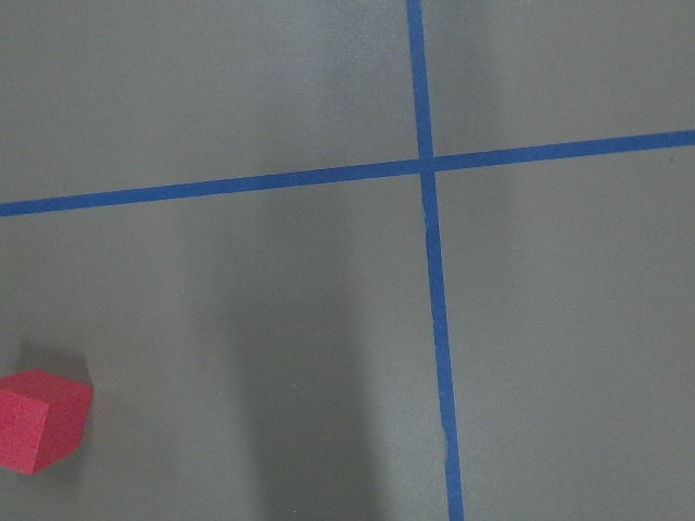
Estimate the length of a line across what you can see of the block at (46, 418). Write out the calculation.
Actual size ≈ 6.7 cm
Edge pixels: (46, 372), (46, 466)
Size in pixels = 466 - 372 = 94 px
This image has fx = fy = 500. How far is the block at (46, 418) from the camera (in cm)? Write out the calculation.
Depth = focal length · actual size / size in pixels = 500 · 6.7 / 94 = 35.6 cm
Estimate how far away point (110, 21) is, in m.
0.374
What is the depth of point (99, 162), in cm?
37.5
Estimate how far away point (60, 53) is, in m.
0.378
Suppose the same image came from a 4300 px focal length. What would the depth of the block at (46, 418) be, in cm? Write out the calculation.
Depth = focal length · actual size / size in pixels = 4300 · 6.7 / 94 = 306.5 cm
